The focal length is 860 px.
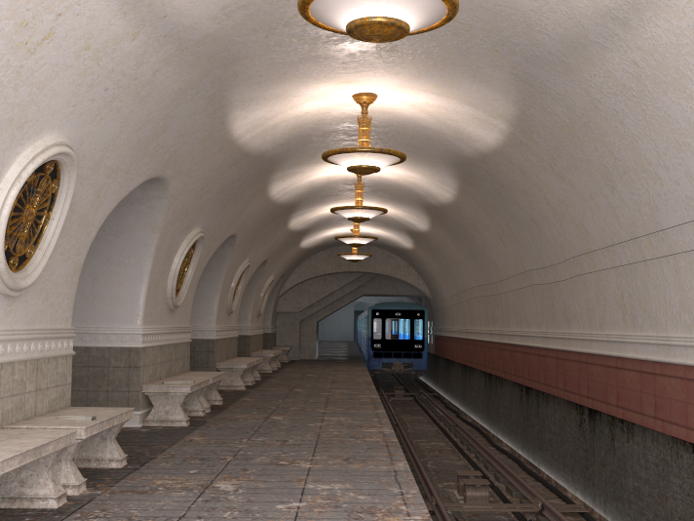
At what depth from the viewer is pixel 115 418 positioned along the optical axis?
24.0 ft

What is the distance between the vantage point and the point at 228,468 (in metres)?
7.69

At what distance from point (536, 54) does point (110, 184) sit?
13.2ft

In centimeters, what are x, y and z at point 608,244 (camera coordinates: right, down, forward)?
(287, -18, 942)

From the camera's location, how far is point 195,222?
1206cm

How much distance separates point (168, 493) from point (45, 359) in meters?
1.70

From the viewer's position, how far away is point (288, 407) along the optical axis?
527 inches

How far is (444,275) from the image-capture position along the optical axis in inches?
927

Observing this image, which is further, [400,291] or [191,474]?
[400,291]

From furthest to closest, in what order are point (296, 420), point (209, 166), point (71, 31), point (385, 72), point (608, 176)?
point (296, 420), point (209, 166), point (385, 72), point (608, 176), point (71, 31)

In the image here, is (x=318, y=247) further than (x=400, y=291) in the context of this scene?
No

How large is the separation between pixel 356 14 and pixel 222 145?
5.35m

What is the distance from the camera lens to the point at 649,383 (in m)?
8.63

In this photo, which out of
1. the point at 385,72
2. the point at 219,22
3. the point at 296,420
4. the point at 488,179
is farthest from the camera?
the point at 488,179

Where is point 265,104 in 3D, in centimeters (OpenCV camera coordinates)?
(-92, -175, 975)

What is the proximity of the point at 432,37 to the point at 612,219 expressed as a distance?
2738 mm

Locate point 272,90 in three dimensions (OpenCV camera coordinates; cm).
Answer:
(-80, -183, 932)

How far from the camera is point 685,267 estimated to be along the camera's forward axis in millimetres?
7522

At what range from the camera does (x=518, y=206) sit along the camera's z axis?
12.2 metres

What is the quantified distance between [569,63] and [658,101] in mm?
939

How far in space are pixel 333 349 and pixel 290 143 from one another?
32.3m

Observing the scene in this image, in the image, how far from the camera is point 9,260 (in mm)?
6759

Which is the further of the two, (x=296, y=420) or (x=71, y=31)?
(x=296, y=420)
